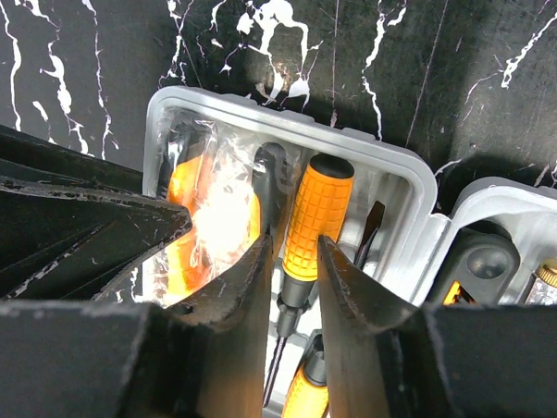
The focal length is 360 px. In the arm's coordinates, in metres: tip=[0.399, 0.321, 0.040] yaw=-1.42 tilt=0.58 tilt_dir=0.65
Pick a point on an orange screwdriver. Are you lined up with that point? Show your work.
Orange screwdriver: pixel (321, 202)
Where the gripper would land: (299, 241)
Gap right in the image ~ 0.010 m
Gap up in the image ~ 0.019 m
Image right, in the arm's axes = (cos(yaw), sin(yaw)) = (cos(-1.42), sin(-1.42)) = (0.150, -0.989)
Image up, in the arm's axes = (-sin(yaw), cos(yaw)) = (0.989, 0.150)
Move = gap right * image right + gap up * image up = 0.010 * (0.150, -0.989) + 0.019 * (0.989, 0.150) = (0.020, -0.007) m
Goal = tip + move = (0.399, 0.321) + (0.020, -0.007) = (0.419, 0.314) m
Distance to move = sqrt(0.020**2 + (-0.007)**2) = 0.021 m
Lined up (within 0.02 m)? 0.021 >= 0.02, so no
